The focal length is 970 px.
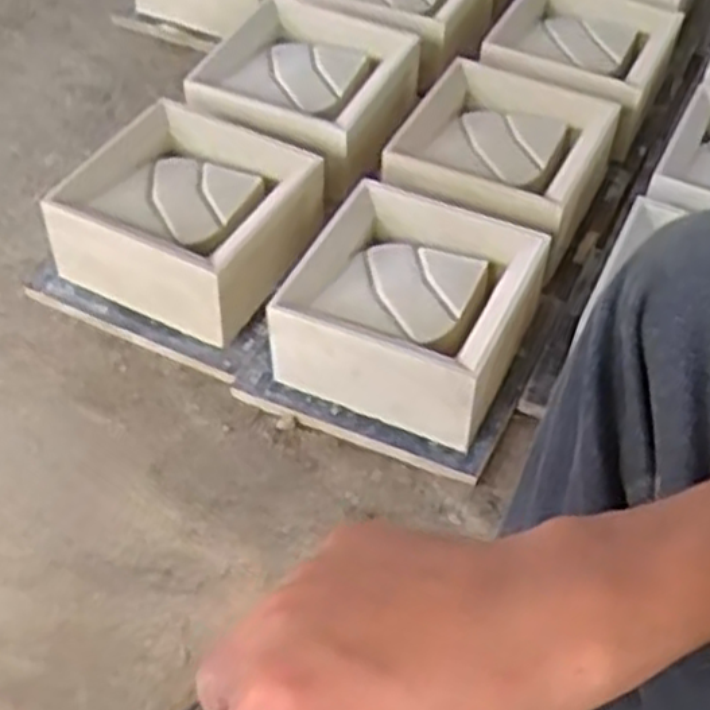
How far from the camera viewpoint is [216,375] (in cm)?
94.0

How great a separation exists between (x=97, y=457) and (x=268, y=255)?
0.834ft

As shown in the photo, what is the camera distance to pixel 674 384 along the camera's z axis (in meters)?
0.370

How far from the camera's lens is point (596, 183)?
1076mm

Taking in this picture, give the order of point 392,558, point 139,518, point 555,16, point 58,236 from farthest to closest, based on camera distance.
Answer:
point 555,16
point 58,236
point 139,518
point 392,558

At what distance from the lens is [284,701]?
0.846 ft

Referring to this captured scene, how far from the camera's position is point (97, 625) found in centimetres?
77.1

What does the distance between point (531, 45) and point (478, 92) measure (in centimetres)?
11.7

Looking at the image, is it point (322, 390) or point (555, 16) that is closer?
point (322, 390)

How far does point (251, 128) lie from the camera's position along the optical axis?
1029mm

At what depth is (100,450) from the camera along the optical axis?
2.898ft

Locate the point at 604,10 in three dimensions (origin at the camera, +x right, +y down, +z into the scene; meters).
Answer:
(0.310, -0.428, 1.203)

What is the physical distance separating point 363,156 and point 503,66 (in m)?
0.214

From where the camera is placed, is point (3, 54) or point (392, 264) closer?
point (392, 264)

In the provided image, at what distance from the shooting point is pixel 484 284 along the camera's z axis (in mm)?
899

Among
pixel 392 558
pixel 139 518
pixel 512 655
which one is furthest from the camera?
pixel 139 518

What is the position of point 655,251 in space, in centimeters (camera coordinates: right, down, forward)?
(12.2, -4.2, 38.9)

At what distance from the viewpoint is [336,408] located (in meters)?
0.902

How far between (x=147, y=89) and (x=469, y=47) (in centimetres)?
40.5

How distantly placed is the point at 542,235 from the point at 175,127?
1.308 feet

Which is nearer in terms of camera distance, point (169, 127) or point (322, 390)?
point (322, 390)

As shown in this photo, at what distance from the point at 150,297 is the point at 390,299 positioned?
23.7cm

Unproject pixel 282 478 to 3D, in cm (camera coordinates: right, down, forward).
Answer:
(-6.5, 11.2, 87.3)
